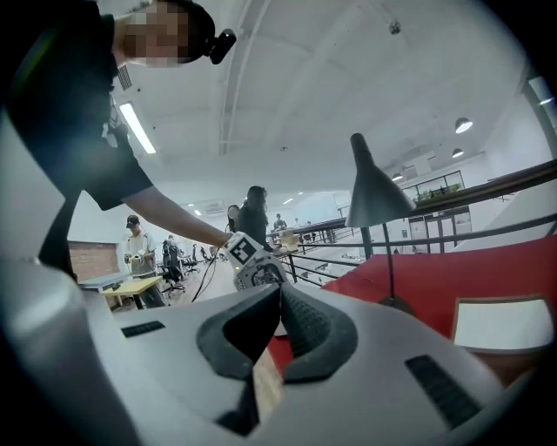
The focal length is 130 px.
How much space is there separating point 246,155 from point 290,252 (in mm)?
3296

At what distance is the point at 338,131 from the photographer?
341.5 cm

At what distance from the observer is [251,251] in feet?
1.016

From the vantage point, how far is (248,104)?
2.229m

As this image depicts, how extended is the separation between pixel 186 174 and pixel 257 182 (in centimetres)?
219.9

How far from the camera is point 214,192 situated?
379.4 centimetres

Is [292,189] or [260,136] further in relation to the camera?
[292,189]

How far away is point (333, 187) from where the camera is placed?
16.939 ft

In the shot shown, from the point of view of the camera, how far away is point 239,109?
7.570ft

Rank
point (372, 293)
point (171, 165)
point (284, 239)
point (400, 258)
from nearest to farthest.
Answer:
point (372, 293) < point (400, 258) < point (284, 239) < point (171, 165)

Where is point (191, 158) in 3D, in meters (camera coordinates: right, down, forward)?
(-2.605, -1.766, 3.227)

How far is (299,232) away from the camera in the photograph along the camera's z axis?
1874mm

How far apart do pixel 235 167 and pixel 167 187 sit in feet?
7.266

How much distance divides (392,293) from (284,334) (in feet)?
1.136

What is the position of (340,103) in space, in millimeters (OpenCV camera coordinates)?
(1491, -2854, 2435)

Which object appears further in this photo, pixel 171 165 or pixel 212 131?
pixel 171 165

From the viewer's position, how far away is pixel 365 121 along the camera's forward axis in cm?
295.6

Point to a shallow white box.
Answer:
(496,324)
